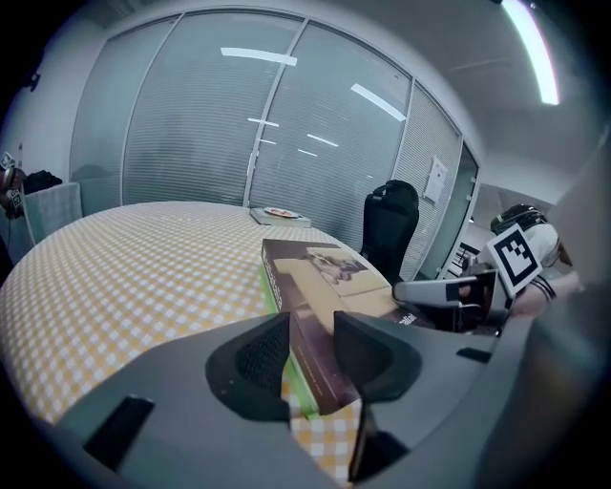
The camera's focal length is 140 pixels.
* **lens-to-spot at 265,186 distance:** 91.1 cm
* **distance camera to the spot at 375,172:** 103.8 cm
* **nearer the camera, the spot at 241,172 or the spot at 319,198:** the spot at 241,172
* **distant one of the spot at 302,302, the spot at 294,265:** the spot at 294,265
* **measured depth of the spot at 373,179:** 106.0 cm
